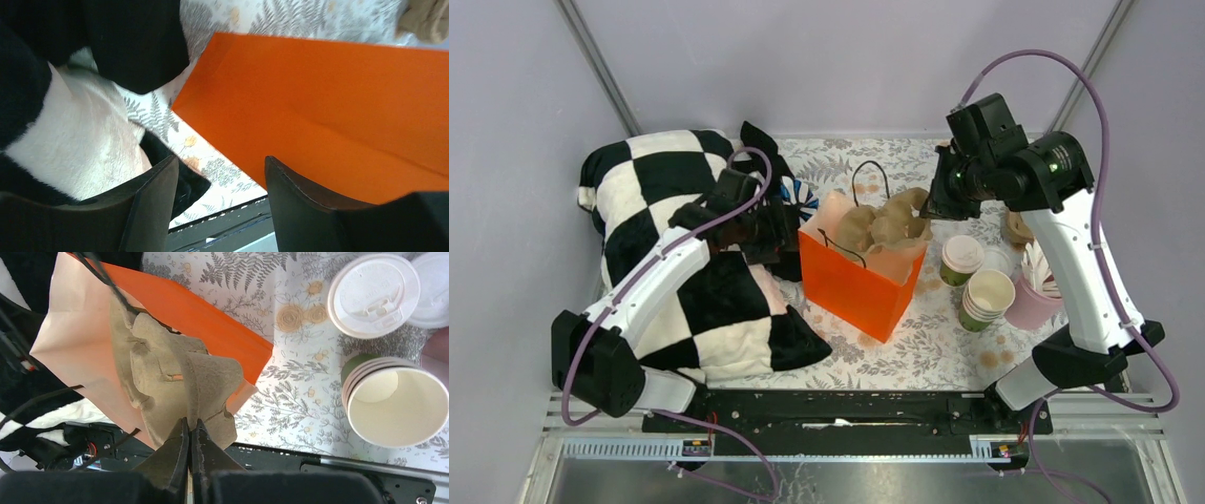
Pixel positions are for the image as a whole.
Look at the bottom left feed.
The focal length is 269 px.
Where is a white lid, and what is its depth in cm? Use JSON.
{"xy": [373, 296], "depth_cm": 28.9}
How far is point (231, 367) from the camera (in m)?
0.16
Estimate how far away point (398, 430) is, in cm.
29.0
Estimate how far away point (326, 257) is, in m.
0.39
